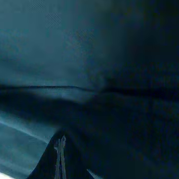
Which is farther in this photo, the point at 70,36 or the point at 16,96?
the point at 16,96

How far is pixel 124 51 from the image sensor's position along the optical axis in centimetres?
9.2

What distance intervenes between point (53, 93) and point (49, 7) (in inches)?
2.14

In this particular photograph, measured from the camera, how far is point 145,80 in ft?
0.318

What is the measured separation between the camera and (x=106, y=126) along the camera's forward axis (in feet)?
0.369

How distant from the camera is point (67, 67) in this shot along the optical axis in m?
0.103

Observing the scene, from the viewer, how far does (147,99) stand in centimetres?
10.2

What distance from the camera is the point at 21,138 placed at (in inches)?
5.42

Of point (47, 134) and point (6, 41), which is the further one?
point (47, 134)

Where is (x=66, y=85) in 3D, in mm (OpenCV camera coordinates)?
(-15, -3, 109)

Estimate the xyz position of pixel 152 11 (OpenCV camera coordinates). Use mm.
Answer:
(28, -36, 81)

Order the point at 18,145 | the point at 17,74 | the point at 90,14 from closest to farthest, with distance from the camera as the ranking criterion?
the point at 90,14 → the point at 17,74 → the point at 18,145

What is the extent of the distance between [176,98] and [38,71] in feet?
0.269

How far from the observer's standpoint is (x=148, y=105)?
102 millimetres

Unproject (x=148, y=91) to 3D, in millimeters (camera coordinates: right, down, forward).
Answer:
(32, 1, 100)

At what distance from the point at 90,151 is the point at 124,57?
7.2cm

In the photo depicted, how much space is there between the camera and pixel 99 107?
112 mm

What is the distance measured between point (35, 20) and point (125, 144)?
97 millimetres

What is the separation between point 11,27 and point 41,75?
0.035 meters

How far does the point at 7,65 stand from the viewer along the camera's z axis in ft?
0.362

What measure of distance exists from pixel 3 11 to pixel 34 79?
0.047m

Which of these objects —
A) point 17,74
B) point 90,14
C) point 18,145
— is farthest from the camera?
point 18,145
